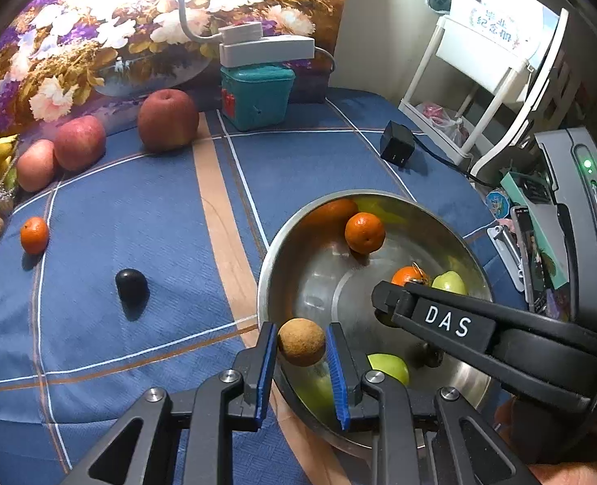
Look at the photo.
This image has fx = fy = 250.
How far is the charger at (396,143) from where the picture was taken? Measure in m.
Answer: Maybe 0.302 m.
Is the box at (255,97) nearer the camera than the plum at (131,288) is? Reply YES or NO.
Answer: NO
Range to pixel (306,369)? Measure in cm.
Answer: I'd estimate 16.1 cm.
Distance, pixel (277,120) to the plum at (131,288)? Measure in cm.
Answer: ~27.6 cm
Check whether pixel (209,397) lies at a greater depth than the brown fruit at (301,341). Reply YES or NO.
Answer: NO
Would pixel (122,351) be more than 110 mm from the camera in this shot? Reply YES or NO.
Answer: YES
